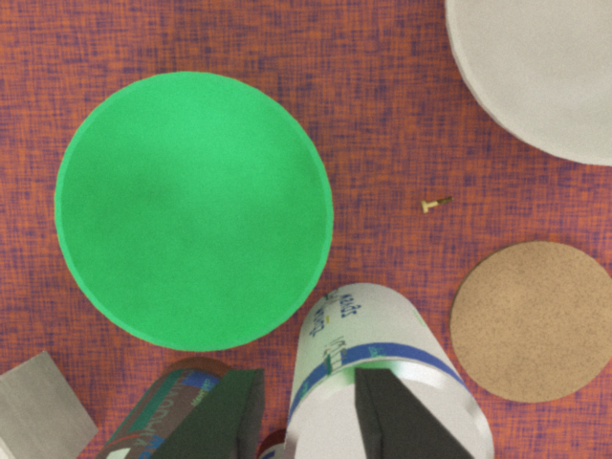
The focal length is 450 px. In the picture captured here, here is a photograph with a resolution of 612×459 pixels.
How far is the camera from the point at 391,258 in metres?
0.256

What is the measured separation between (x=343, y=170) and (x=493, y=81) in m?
0.088

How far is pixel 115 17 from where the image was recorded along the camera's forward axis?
0.796ft

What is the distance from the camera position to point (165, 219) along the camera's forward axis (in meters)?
0.253

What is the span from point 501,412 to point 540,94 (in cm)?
18.3

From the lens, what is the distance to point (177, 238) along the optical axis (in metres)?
0.255

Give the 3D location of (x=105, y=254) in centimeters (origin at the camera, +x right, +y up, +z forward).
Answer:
(-10.5, -1.3, 23.4)

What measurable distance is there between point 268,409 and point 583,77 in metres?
0.256

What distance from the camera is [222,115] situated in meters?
0.229

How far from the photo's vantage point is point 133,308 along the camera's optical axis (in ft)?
0.752

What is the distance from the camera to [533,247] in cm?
24.8

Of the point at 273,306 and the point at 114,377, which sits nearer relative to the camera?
the point at 273,306

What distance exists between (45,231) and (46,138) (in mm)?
54

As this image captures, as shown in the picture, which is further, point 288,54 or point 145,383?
point 145,383

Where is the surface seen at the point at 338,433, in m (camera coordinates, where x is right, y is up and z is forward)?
(0.011, -0.070, 0.154)

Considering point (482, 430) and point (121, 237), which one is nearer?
point (482, 430)

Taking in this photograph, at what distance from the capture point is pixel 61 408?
25.9 centimetres
